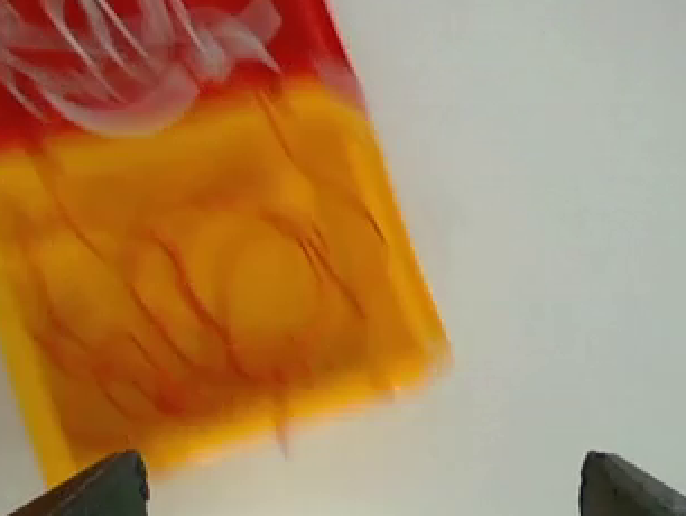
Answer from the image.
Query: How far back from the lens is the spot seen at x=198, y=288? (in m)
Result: 0.383 m
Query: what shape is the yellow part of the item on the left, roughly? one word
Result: rectangular
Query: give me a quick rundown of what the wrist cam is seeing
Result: A blurry yellow-orange item with a red section at the top sits on the left, on a plain pale surface. There are pale, whitish streaks over the red part and darker orange lines across the yellow part. Two dark gripper tips poke in at the bottom, and the right side is empty.
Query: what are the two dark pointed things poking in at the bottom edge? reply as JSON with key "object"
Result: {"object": "gripper fingers"}
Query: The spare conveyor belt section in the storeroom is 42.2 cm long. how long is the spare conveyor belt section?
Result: 42.2 cm
